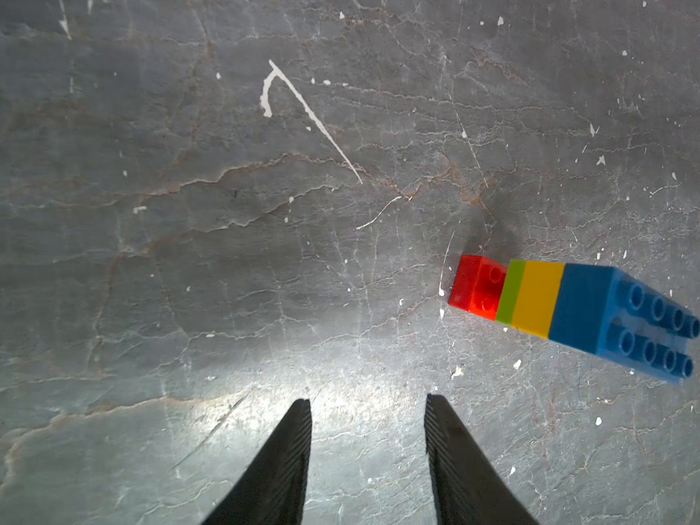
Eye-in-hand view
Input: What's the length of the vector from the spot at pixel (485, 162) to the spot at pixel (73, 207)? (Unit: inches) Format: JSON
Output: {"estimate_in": 8}
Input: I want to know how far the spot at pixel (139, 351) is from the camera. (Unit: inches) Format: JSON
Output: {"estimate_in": 5}
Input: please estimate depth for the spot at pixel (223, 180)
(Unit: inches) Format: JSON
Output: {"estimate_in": 5}
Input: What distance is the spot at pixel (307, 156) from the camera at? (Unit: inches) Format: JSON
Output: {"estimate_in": 6}
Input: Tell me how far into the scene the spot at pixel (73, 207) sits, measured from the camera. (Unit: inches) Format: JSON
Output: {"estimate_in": 5}
